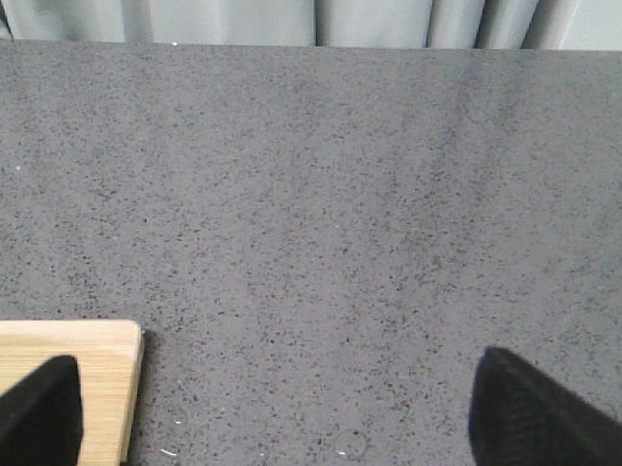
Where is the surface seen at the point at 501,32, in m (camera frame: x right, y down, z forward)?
(0.190, -0.201, 0.612)

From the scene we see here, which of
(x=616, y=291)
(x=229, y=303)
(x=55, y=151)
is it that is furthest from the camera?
(x=55, y=151)

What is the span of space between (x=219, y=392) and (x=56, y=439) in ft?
0.782

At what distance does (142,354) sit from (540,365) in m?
0.234

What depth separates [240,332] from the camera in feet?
1.192

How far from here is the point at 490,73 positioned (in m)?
0.584

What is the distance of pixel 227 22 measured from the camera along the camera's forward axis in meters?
0.583

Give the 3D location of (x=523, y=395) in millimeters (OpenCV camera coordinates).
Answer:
(34, 26, 99)

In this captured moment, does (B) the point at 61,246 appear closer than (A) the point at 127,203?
Yes

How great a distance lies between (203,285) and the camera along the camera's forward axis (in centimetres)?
38.6

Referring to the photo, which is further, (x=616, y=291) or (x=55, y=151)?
(x=55, y=151)

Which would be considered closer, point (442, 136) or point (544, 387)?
point (544, 387)

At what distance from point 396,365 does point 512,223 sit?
15.6cm

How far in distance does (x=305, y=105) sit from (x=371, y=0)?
135 mm

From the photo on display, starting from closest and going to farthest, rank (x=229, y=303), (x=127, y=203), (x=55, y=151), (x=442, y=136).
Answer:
(x=229, y=303) < (x=127, y=203) < (x=55, y=151) < (x=442, y=136)

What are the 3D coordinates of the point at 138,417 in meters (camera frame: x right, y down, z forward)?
(-0.093, 0.100, 0.321)

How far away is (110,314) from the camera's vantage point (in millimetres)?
365

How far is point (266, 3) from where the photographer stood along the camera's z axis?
1.868 ft

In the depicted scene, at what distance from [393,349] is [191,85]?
12.42 inches

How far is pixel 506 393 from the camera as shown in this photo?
0.105 metres

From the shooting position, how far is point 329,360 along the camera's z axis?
354mm

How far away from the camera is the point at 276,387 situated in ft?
1.115

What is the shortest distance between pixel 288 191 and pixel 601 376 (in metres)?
0.238
